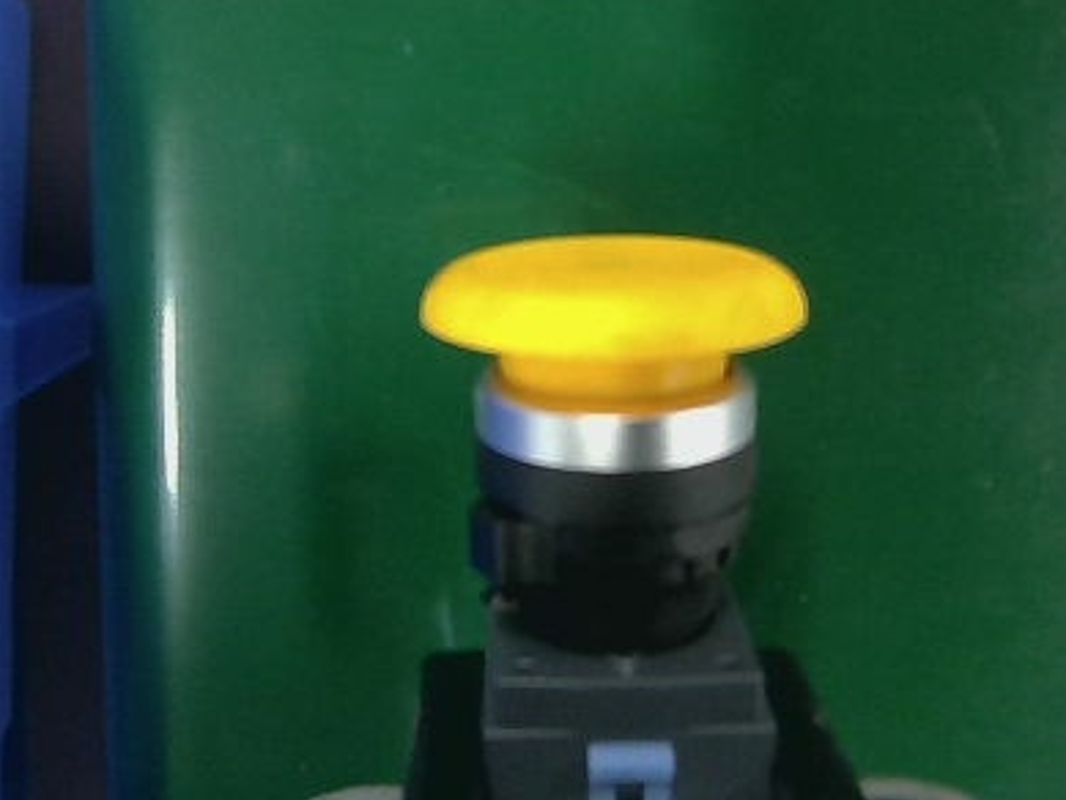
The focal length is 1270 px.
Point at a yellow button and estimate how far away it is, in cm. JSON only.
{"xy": [620, 321], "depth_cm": 12.1}
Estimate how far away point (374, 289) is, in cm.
17.5
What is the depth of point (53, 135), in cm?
23.5
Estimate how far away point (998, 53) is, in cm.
18.1
